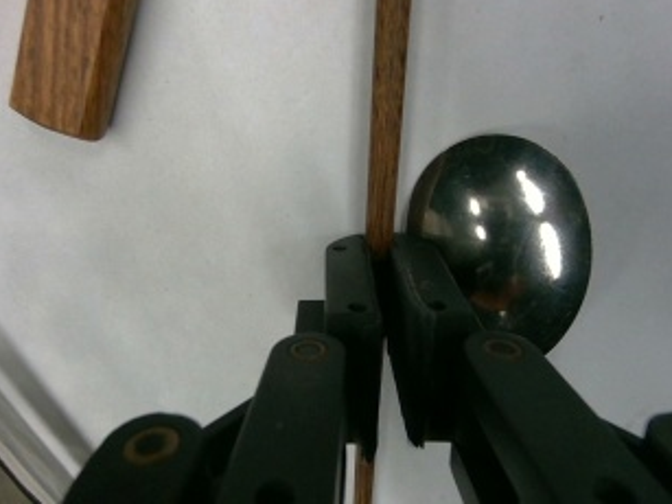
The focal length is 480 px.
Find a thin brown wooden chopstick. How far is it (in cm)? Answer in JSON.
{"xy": [379, 136], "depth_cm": 9.7}
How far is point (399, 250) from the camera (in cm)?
8.8
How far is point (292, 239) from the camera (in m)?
0.11
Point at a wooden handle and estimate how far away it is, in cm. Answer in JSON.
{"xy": [79, 9], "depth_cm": 7.9}
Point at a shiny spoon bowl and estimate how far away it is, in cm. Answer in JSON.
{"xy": [495, 209], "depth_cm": 8.8}
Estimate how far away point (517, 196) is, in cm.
9.0
